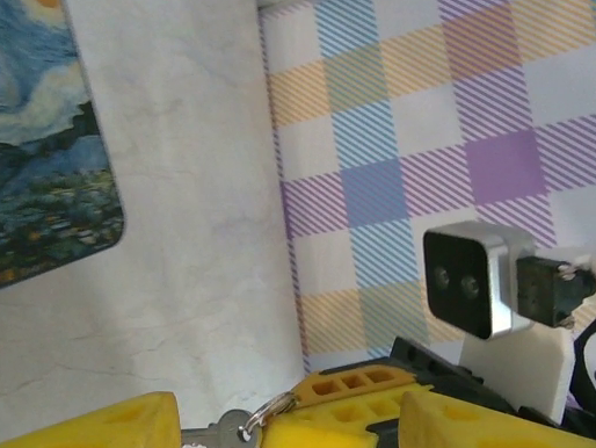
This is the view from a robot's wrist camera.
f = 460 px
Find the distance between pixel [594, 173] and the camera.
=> About 58.3 centimeters.
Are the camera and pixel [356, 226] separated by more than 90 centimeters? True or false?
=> False.
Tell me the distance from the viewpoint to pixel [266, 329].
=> About 51.2 centimeters.
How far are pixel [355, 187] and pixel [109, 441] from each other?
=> About 62.6 centimeters.
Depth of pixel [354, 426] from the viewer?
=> About 14.8 centimeters.
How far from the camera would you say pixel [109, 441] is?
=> About 6.7 centimeters.
